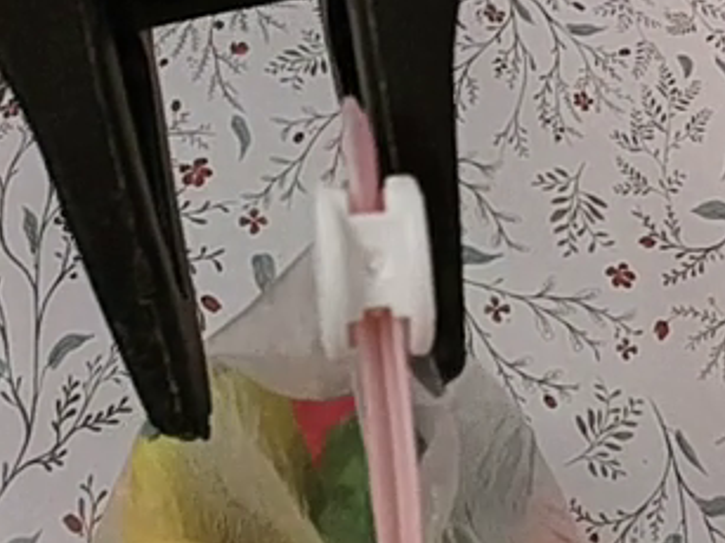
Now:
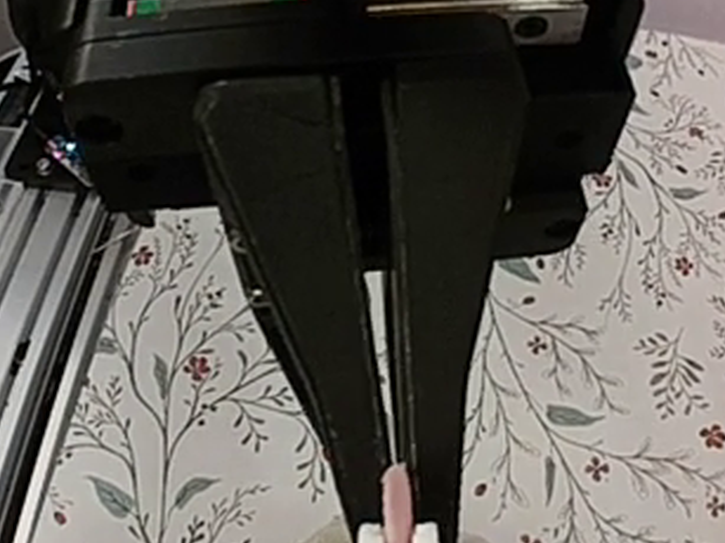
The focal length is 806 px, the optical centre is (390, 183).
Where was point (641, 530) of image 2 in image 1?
[547, 373]
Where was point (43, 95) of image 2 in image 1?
out of view
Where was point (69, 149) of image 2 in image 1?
out of view
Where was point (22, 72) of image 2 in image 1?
out of view
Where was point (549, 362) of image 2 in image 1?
hidden
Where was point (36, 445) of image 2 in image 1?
out of view
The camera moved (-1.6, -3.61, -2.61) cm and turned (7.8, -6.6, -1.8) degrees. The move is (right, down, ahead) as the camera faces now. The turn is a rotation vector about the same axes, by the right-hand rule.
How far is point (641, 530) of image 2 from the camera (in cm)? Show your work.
Match in image 1: (547, 373)
Lens distortion: too large to triangulate
Estimated depth ≈ 40.5 cm
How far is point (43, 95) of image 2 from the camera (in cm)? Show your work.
Match in image 1: out of view, so can't triangulate
Estimated depth ≈ 57.9 cm
